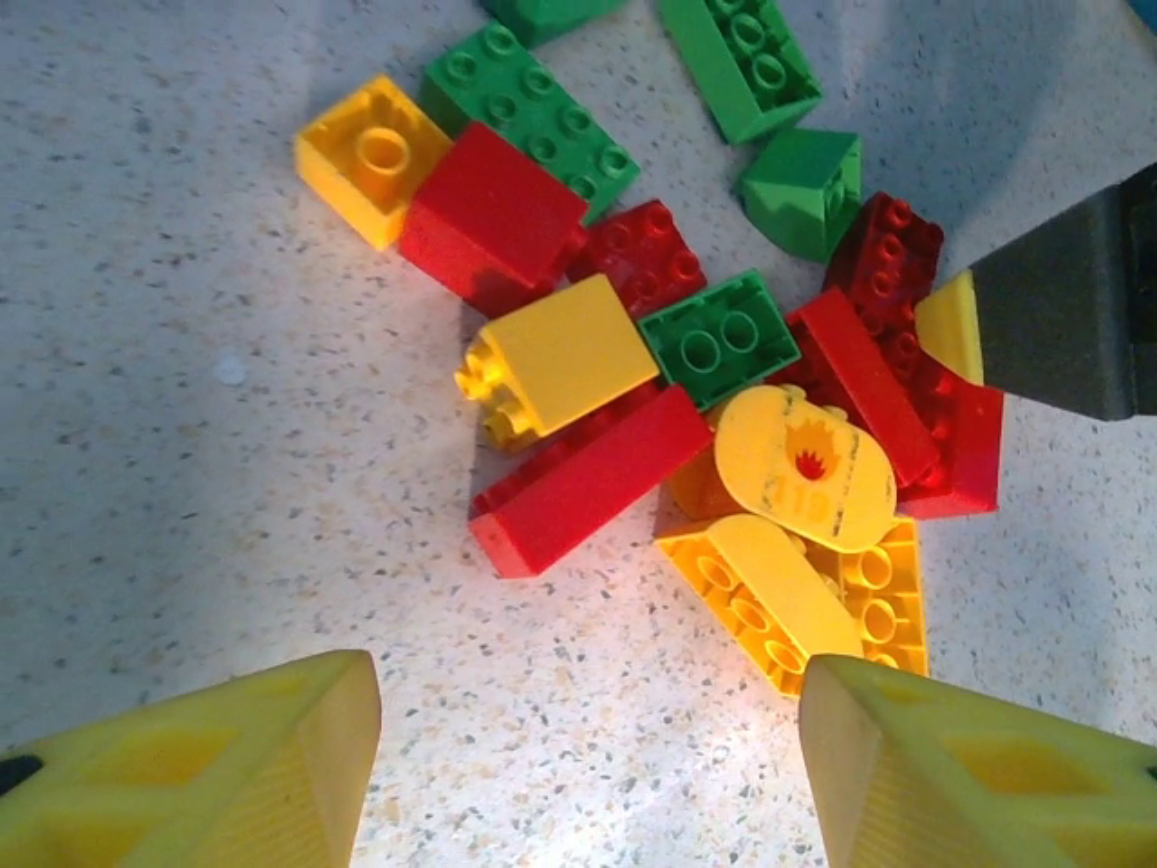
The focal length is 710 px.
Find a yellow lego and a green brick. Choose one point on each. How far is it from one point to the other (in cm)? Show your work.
Yellow lego: pixel (371, 149), depth ≈ 18.7 cm
Green brick: pixel (489, 80), depth ≈ 20.4 cm
Difference in the image plane ≈ 4.0 cm
Depth difference = 20.4 − 18.7 = 1.7 cm
Distance = √(difference in the image plane² + depth difference²) = √(4.0² + 1.7²) = 4.3 cm
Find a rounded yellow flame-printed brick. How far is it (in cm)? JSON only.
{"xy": [798, 465], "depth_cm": 20.0}
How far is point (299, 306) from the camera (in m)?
0.192
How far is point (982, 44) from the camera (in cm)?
32.3
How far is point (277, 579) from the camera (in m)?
0.176
